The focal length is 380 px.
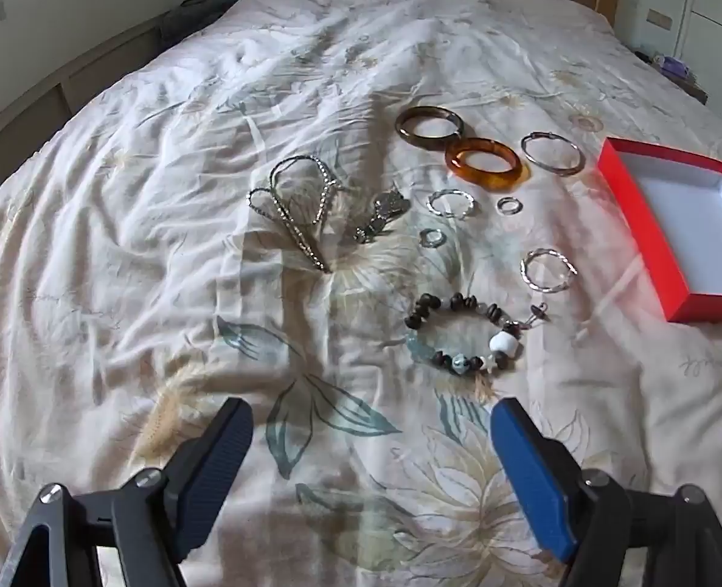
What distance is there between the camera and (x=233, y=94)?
42.9 cm

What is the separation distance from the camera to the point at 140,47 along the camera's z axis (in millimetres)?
1284

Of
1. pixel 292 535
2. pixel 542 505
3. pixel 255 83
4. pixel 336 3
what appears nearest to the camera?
pixel 542 505

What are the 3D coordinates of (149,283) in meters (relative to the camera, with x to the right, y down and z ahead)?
(-0.164, -0.009, 0.258)

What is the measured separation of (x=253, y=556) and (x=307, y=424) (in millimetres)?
77

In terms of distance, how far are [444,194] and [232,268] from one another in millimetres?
186

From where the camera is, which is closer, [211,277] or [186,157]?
[211,277]

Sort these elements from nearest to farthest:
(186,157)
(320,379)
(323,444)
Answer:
1. (323,444)
2. (320,379)
3. (186,157)

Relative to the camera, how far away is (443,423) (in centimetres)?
18.9

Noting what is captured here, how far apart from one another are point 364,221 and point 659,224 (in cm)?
29.3

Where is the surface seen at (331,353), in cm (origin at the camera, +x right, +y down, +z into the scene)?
(-1.7, 3.4, 21.5)

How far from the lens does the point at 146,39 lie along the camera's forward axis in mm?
1302

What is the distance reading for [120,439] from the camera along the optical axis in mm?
179

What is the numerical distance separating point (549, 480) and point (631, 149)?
395 millimetres

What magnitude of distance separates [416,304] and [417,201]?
0.11 m

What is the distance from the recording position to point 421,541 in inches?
5.29

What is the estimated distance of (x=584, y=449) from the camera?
0.520ft

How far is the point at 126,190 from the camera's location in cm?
33.3

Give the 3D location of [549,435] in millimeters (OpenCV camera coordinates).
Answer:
(101, 76, 172)

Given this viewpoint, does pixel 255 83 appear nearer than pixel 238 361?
No

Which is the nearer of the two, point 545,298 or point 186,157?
point 545,298

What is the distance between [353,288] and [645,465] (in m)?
0.22

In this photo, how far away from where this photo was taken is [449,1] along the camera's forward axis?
95.4 cm
